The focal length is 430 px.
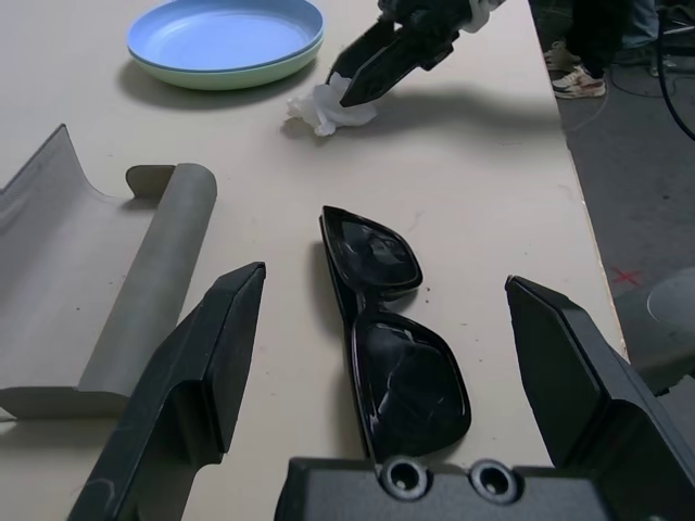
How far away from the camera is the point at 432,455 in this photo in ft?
0.588

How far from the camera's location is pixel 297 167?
314 mm

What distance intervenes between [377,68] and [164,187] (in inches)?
7.02

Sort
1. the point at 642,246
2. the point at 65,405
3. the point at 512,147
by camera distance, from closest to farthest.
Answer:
1. the point at 65,405
2. the point at 512,147
3. the point at 642,246

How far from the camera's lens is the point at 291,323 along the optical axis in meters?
0.228

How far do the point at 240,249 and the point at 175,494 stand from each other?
0.642 feet

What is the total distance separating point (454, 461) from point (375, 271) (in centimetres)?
9.4

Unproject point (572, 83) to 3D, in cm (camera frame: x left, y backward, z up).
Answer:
(-95.4, -179.2, 76.7)

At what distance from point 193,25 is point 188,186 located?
30.8cm

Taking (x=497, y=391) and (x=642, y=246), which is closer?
(x=497, y=391)

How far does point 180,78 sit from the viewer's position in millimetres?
364

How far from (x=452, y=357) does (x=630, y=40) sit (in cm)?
225.4

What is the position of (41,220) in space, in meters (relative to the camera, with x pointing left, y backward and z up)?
(0.165, -0.231, 0.024)

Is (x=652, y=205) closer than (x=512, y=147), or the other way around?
(x=512, y=147)

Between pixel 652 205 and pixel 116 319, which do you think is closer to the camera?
pixel 116 319

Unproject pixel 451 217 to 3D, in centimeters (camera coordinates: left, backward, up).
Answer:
(-6.7, -27.6, 3.0)

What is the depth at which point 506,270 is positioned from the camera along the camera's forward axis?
0.245 m

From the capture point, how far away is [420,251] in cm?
25.8

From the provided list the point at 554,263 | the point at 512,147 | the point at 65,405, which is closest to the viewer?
the point at 65,405

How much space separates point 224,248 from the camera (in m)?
0.263

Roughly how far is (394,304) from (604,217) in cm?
131.7

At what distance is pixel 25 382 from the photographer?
196 millimetres

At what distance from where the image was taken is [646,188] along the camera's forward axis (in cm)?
138.1
